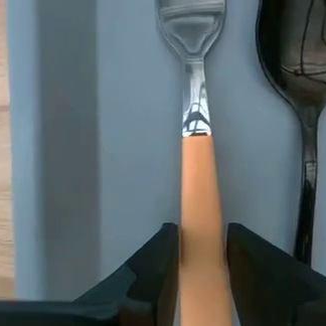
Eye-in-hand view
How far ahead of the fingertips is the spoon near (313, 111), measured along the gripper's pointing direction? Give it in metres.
Ignoring sideways offset, the spoon near (313, 111) is ahead of the fingertips along the gripper's axis by 0.015 metres.
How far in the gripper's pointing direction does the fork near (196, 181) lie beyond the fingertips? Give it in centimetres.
For the fingertips to be even with the fork near (196, 181), the arm must advance 0.7 centimetres.
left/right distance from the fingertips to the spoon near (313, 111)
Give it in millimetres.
For the fingers to line up with the spoon near (313, 111), the hand should shift 38 millimetres right.
